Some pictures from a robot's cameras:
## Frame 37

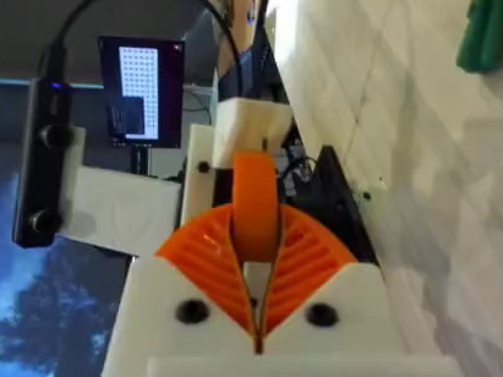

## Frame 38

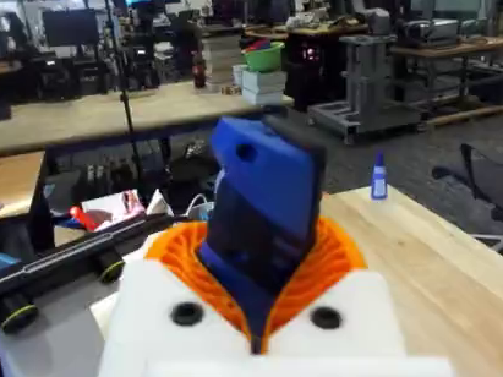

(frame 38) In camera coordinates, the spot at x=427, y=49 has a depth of 3.854 meters.
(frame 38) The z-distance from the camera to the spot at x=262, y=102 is 2.231 meters.
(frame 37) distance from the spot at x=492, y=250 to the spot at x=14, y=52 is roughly 3.196 meters
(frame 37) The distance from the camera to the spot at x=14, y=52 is 2.853 meters.
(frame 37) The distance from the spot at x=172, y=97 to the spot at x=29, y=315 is 1.312 meters.
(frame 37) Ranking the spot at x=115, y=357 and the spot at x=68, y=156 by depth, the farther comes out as the spot at x=68, y=156.
